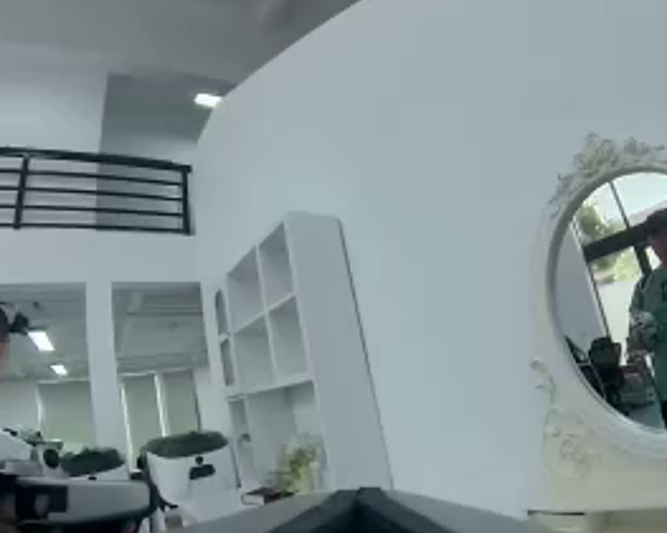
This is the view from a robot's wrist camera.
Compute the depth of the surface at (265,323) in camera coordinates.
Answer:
1654 millimeters
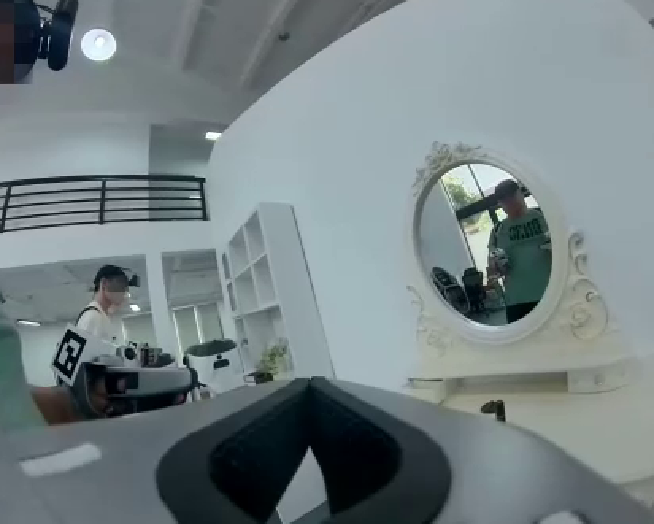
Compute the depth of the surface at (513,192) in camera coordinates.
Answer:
646 millimeters
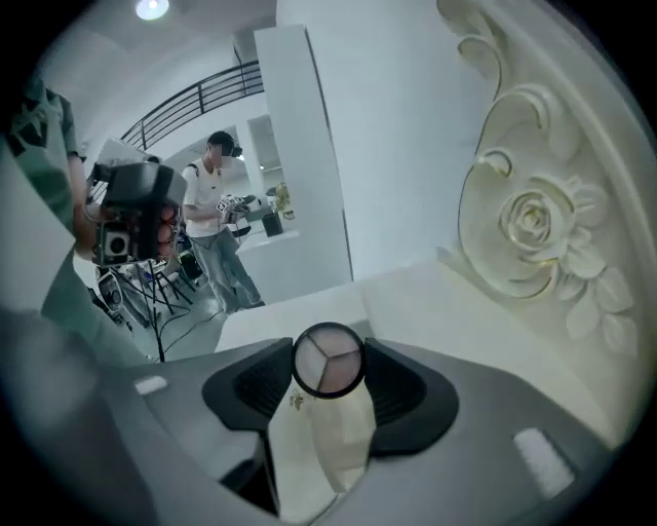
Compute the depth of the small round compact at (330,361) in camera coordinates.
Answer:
95 millimeters
